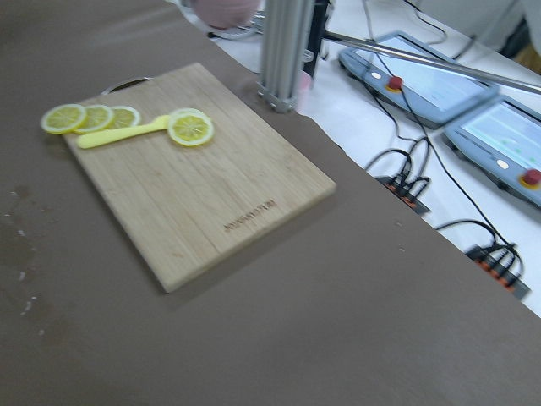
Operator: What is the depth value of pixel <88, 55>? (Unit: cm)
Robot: 65.7 centimetres
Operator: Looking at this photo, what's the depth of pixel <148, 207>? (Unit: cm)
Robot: 44.8 centimetres
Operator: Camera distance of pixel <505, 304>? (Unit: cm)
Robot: 42.5 centimetres
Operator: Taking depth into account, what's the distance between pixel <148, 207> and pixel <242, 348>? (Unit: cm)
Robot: 19.0 centimetres
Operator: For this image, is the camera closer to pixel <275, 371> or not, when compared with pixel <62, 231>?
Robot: yep
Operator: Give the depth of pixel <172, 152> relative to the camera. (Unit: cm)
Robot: 50.6 centimetres
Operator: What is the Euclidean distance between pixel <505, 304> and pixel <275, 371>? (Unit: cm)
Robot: 26.3 centimetres
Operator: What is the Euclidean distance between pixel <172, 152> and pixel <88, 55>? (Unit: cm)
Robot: 29.8 centimetres
